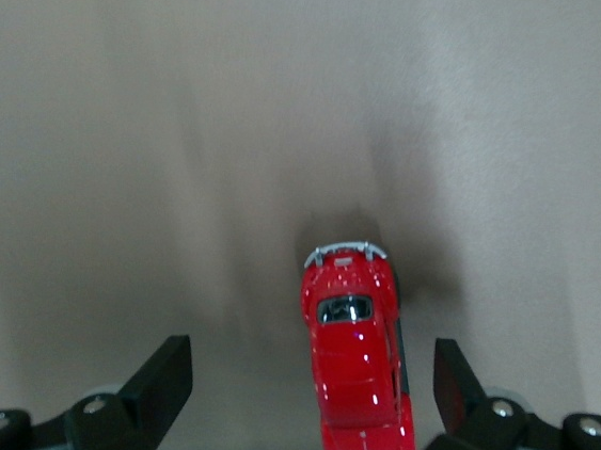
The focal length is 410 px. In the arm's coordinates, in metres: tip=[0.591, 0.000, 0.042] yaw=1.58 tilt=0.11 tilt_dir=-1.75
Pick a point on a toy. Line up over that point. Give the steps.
Toy: at (349, 295)
Where the gripper would land: (317, 349)
Error right in the image ≈ 0.013 m
Error up in the image ≈ 0.022 m
Image right, in the arm's axes = (cos(yaw), sin(yaw)) = (cos(1.58), sin(1.58)) = (-0.009, 1.000)
Image up, in the arm's axes = (-sin(yaw), cos(yaw)) = (-1.000, -0.009)
Move = error right · image right + error up · image up = 0.013 · (-0.009, 1.000) + 0.022 · (-1.000, -0.009) = (-0.022, 0.013) m
New position = tip + move = (0.591, 0.000) + (-0.022, 0.013) = (0.569, 0.013) m
Length of the move = √((-0.022)² + 0.013²) = 0.026 m
Lined up already (within 0.02 m)? 0.026 ≥ 0.02, so no
